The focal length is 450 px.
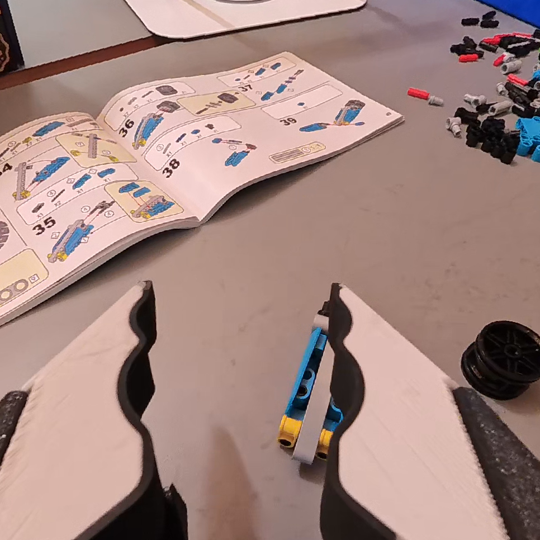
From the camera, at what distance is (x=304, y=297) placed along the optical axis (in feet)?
0.772

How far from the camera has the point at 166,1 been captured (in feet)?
1.512

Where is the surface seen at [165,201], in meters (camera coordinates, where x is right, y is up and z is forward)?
(-0.061, 0.037, 0.264)

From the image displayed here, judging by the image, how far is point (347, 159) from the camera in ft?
1.047

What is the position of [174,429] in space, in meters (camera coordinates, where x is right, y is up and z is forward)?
(-0.041, -0.069, 0.181)

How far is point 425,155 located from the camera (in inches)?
12.91

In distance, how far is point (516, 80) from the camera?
40.2 cm

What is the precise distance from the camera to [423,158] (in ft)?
1.065

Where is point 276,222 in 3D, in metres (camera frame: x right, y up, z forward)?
(0.002, 0.025, 0.272)

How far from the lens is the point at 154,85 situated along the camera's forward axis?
0.337 m

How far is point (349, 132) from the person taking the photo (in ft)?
1.098

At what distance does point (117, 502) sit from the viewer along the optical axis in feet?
0.207
